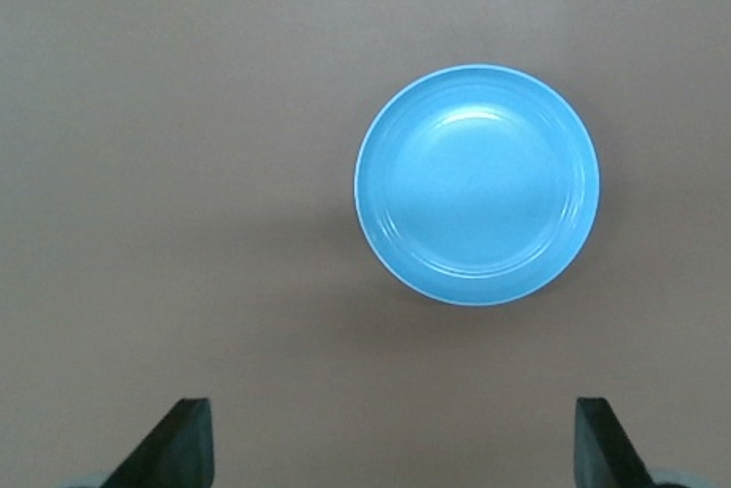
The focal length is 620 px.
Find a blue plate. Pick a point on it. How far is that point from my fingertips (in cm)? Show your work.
Where the fingertips would meet: pixel (395, 411), depth ≈ 16.4 cm
Blue plate: pixel (477, 170), depth ≈ 51.4 cm
Forward = object depth − fingertip depth = 51.4 − 16.4 = 35.0 cm
Right of the fingertips ≈ 4.6 cm
Down from the fingertips ≈ -6.9 cm
Total distance = √(forward² + right² + down²) = √(35.0² + 4.6² + (-6.9)²) = 36.0 cm
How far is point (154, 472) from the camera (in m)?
0.12
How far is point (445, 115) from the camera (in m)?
0.51
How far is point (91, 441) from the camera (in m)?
0.55
